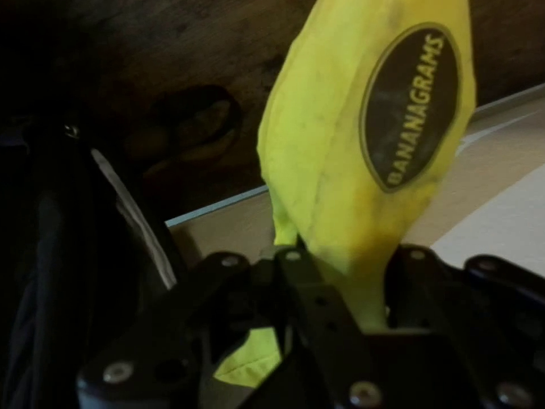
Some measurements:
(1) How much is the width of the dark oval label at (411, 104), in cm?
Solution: Approximately 2.8 centimetres
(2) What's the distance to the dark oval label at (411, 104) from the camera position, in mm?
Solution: Approximately 122 millimetres
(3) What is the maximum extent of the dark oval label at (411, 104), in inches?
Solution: Approximately 1.7 inches
